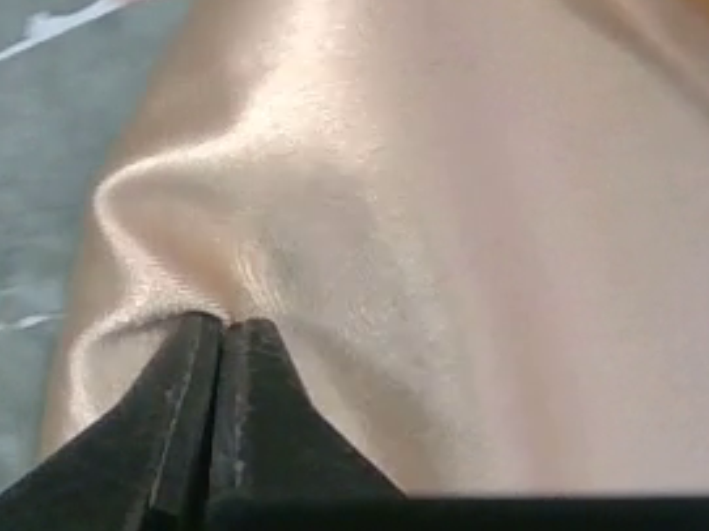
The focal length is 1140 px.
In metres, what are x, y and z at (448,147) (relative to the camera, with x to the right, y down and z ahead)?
(0.013, -0.017, 0.162)

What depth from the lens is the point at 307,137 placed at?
0.518ft

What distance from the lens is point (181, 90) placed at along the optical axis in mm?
156

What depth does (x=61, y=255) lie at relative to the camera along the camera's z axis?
6.19 inches

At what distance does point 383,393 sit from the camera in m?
0.17

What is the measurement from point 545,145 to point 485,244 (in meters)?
0.02

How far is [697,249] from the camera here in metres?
0.17

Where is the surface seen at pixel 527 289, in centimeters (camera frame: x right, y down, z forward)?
(2.4, 0.3, 16.7)

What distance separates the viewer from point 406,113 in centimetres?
16.0

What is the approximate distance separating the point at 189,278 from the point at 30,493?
0.07m

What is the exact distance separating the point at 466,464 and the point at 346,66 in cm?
6.0

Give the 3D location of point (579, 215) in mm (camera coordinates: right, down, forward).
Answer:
(32, -7, 167)

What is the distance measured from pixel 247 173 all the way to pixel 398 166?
0.02 metres

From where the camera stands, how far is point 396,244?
162mm

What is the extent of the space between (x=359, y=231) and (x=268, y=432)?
0.207ft

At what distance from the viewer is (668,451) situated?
0.17m

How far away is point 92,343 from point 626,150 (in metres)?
0.08

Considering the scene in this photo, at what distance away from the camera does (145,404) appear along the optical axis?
111 millimetres
